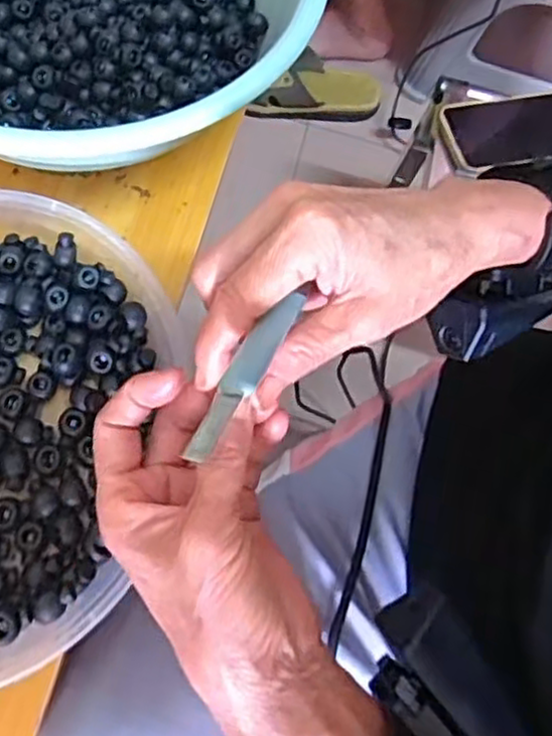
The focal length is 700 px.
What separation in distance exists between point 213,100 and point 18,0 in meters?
0.176

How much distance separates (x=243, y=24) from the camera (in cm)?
41.9

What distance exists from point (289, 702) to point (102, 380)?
16.8 cm

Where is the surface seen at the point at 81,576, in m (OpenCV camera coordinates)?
(-0.091, 0.088, 0.346)

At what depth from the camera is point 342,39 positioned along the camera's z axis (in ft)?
3.420

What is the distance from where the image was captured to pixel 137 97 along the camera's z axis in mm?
378

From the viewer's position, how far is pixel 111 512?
0.293m

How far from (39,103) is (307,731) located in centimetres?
32.4

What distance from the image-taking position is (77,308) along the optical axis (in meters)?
0.371

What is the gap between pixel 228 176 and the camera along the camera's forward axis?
3.198ft

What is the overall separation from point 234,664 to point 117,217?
0.251 metres

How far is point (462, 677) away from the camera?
313mm

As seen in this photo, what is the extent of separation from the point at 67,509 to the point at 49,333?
0.293ft

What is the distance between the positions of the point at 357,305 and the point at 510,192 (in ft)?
0.297

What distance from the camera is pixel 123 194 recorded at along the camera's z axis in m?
0.419

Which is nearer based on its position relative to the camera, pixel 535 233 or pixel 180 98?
pixel 535 233

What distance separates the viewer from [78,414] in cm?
36.6

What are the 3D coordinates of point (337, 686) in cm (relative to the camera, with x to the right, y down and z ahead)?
(1.9, 10.7, 29.7)

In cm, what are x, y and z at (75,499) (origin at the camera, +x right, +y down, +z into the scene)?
(-9.9, 5.8, 35.7)
